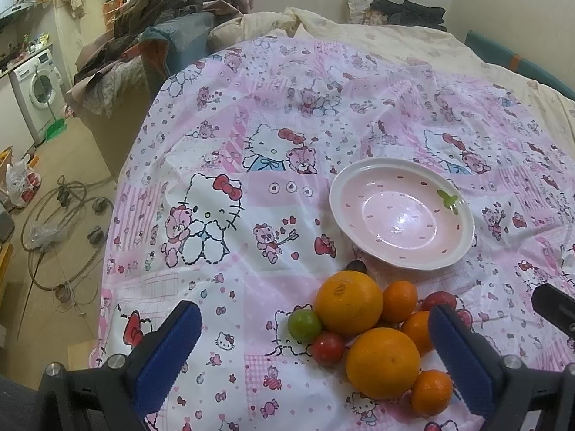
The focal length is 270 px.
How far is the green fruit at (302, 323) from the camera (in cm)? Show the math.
Real size ≈ 3.0 cm
Edges: (292, 312), (315, 337)
Size in the image = √((315 − 292)² + (337 − 312)²) = 34 px
Distance from the camera = focal length × real size / size in the image = 270 × 3.0 / 34 = 23.8 cm
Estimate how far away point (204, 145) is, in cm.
37.5
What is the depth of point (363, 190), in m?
0.38
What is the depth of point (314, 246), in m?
0.30
